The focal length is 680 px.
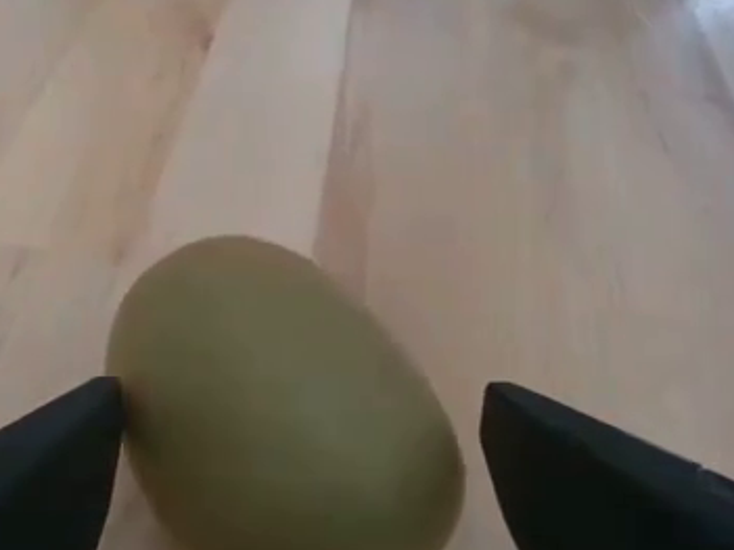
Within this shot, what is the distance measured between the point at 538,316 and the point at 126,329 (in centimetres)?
11.0

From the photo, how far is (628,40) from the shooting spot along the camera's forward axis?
278 millimetres

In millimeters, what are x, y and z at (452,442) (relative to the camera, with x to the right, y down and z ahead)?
(13, 26, 107)

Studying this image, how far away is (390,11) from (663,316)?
150mm

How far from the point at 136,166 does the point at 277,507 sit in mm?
128

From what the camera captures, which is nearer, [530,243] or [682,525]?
[682,525]

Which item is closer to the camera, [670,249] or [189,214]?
[189,214]

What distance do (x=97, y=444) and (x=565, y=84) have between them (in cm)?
21.5

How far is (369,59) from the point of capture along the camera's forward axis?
9.54 inches

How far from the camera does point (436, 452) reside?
0.331ft

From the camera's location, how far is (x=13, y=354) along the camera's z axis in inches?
5.66

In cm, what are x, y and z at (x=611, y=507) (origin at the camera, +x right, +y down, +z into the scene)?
(2.7, 2.6, 8.0)

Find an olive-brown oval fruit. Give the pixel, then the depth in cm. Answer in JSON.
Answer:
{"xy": [289, 433], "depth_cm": 9.3}

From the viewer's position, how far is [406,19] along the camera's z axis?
10.32 inches

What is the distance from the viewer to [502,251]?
0.637 feet

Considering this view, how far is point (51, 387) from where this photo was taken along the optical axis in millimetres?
141

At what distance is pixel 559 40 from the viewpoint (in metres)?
0.270

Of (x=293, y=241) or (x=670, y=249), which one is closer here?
(x=293, y=241)
